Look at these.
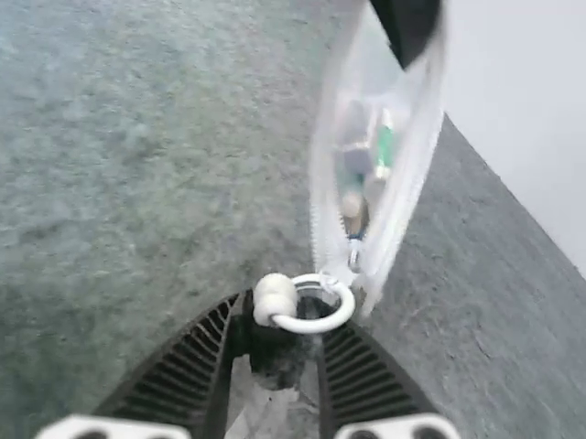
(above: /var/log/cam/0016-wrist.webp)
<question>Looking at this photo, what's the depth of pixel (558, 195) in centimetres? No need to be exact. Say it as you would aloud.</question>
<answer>forty-six centimetres</answer>
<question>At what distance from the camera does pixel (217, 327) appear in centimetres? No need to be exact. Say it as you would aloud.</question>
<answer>eleven centimetres</answer>
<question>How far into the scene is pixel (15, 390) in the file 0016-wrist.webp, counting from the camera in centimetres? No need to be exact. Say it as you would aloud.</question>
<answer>twenty centimetres</answer>
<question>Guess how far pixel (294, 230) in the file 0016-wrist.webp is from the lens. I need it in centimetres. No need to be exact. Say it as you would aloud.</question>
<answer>thirty-two centimetres</answer>
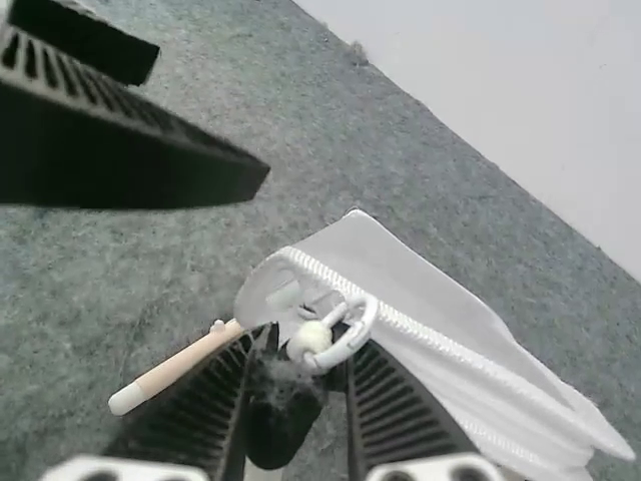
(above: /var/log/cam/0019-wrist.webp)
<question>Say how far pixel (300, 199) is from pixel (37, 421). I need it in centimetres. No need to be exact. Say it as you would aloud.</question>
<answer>twenty-two centimetres</answer>
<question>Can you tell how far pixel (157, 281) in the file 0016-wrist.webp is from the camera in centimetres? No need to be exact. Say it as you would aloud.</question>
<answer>twenty-six centimetres</answer>
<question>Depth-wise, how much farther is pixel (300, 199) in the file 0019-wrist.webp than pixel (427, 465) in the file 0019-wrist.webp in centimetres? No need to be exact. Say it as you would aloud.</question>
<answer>twenty-nine centimetres</answer>
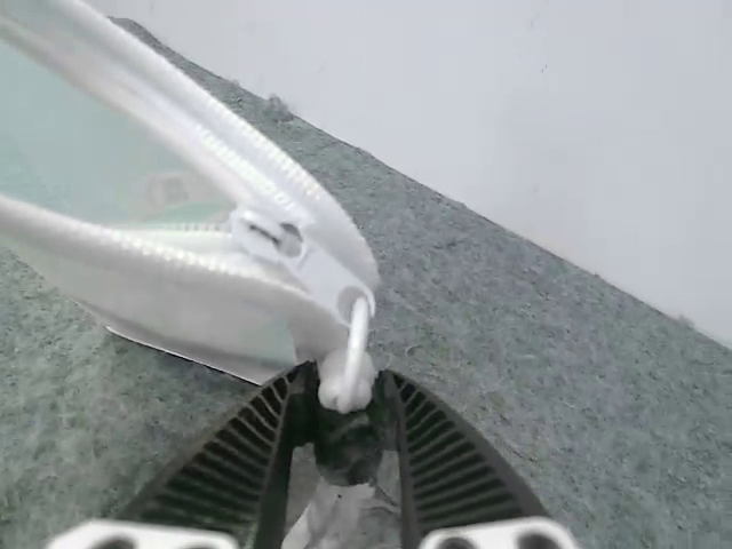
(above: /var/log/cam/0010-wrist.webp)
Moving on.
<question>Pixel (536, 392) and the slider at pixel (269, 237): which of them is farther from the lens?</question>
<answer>pixel (536, 392)</answer>
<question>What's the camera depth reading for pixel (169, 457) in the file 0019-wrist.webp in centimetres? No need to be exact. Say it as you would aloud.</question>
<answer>eight centimetres</answer>
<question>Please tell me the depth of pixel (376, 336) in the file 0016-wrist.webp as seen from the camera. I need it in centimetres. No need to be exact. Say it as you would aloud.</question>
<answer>thirty centimetres</answer>
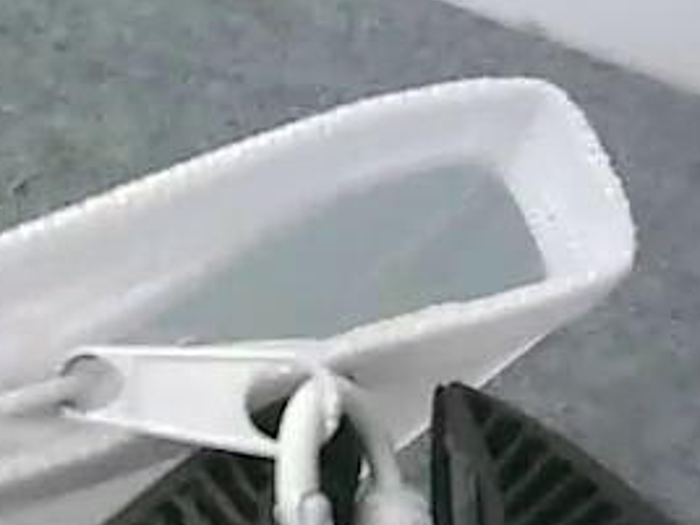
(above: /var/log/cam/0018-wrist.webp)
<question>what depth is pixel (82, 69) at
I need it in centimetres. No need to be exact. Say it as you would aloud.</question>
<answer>forty-two centimetres</answer>
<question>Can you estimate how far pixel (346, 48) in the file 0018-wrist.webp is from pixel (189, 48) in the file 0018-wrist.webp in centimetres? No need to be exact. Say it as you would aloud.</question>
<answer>six centimetres</answer>
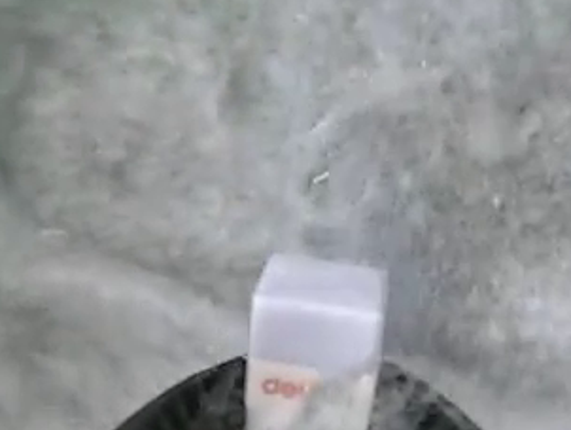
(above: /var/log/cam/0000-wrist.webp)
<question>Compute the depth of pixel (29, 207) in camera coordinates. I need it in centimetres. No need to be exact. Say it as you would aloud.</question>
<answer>seventeen centimetres</answer>
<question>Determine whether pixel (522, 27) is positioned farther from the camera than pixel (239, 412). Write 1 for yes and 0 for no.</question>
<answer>1</answer>
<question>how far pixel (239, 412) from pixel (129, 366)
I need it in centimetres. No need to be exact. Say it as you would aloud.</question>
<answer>six centimetres</answer>
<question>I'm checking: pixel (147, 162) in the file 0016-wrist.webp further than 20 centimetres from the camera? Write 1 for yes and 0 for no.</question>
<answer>1</answer>
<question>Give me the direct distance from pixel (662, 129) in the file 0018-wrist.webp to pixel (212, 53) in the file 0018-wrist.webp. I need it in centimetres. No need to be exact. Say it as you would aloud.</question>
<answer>seventeen centimetres</answer>
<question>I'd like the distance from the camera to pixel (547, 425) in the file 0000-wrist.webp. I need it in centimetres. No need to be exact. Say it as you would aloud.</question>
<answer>sixteen centimetres</answer>
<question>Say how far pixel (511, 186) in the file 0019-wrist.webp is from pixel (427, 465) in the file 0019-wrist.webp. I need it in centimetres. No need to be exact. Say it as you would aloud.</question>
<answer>forty-five centimetres</answer>
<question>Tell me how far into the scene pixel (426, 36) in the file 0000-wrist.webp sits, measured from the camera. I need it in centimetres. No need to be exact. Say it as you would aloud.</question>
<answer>fifteen centimetres</answer>
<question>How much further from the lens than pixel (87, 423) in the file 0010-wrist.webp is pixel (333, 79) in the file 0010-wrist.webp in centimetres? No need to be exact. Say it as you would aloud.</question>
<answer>twenty-five centimetres</answer>
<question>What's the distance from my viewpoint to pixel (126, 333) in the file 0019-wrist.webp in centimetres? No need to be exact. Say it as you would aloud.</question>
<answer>twenty-five centimetres</answer>
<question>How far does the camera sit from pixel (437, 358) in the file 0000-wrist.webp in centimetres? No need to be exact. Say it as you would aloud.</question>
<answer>sixteen centimetres</answer>
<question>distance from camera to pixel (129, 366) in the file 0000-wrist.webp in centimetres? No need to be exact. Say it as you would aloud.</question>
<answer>seventeen centimetres</answer>
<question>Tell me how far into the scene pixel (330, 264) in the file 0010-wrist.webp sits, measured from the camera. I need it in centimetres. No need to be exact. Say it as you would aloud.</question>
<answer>eleven centimetres</answer>
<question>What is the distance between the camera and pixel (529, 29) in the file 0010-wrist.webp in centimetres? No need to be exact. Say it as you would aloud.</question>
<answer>thirty-eight centimetres</answer>
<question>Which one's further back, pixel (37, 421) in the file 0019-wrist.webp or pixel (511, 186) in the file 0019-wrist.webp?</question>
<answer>pixel (511, 186) in the file 0019-wrist.webp</answer>
